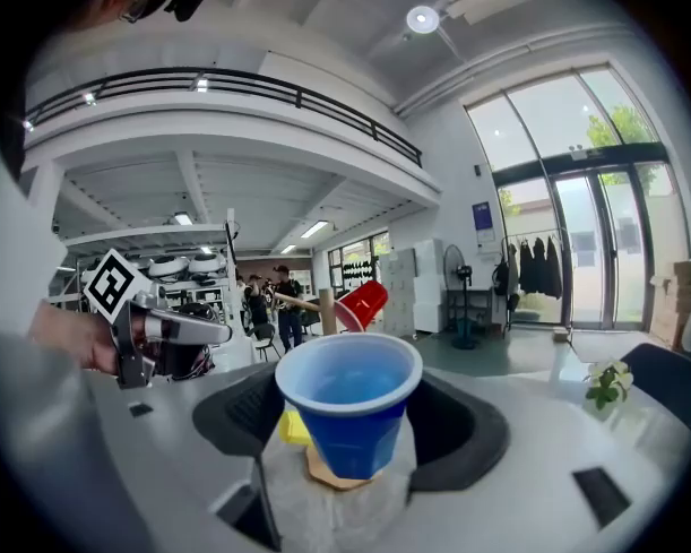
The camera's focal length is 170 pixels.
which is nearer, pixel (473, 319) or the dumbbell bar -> can't see any dumbbell bar
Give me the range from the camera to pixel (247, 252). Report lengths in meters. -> about 4.97m
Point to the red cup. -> (360, 305)
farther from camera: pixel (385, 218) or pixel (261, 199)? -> pixel (385, 218)
